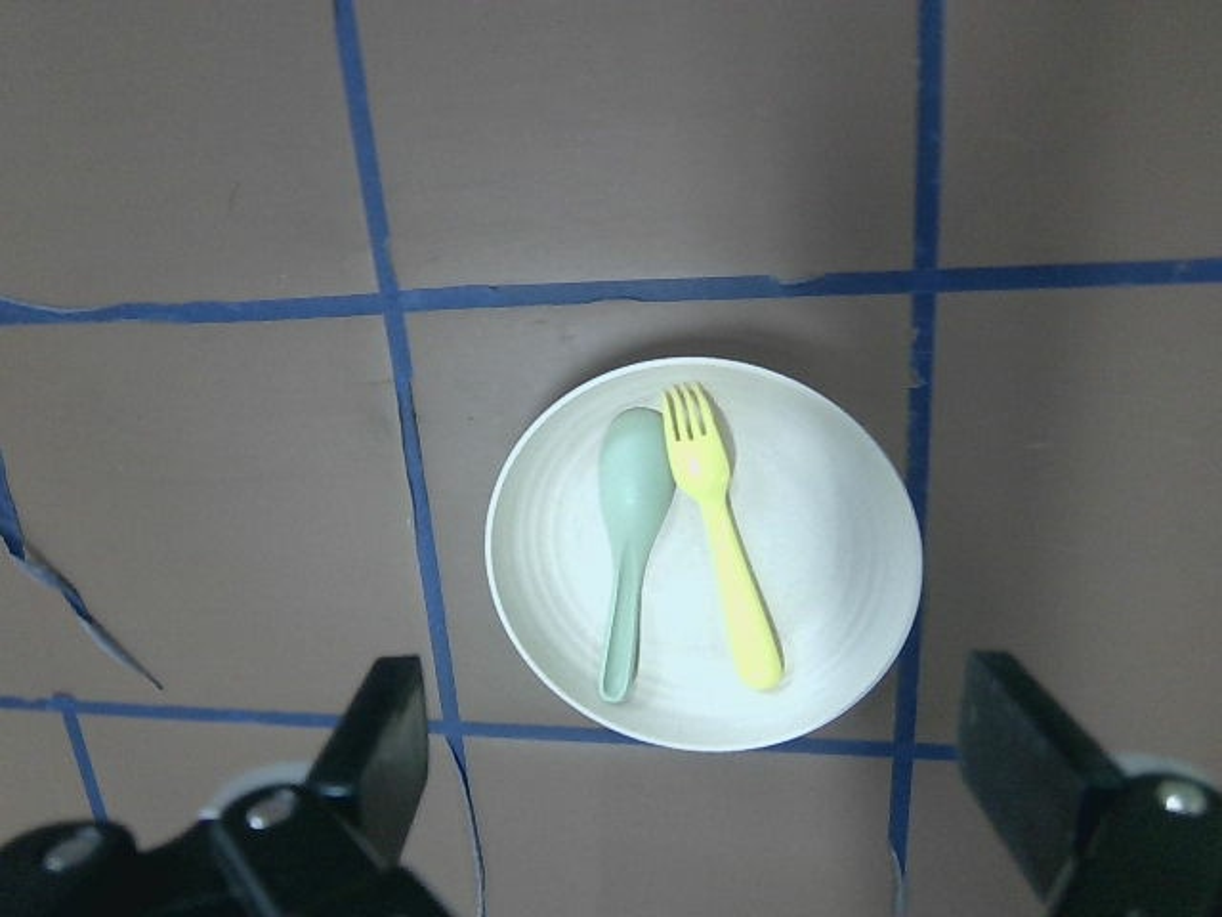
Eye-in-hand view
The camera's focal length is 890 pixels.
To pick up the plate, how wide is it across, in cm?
approx. 19.9 centimeters
